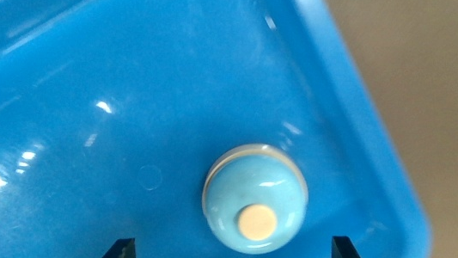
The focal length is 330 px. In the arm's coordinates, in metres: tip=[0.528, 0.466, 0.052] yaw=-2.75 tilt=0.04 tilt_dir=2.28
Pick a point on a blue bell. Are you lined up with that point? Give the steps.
Blue bell: at (253, 210)
Where the gripper would land: (234, 228)
Offset right in the picture ≈ 0.010 m
Offset up in the picture ≈ 0.012 m
Picture right, in the arm's axes = (cos(yaw), sin(yaw)) = (cos(-2.75), sin(-2.75)) = (-0.924, -0.382)
Picture up, in the arm's axes = (-sin(yaw), cos(yaw)) = (0.382, -0.924)
Move = offset right × picture right + offset up × picture up = 0.010 × (-0.924, -0.382) + 0.012 × (0.382, -0.924) = (-0.005, -0.015) m
Target = tip + move = (0.528, 0.466) + (-0.005, -0.015) = (0.523, 0.451) m
Distance to move = √((-0.005)² + (-0.015)²) = 0.016 m
Lined up (within 0.02 m)? 0.016 < 0.02, so yes
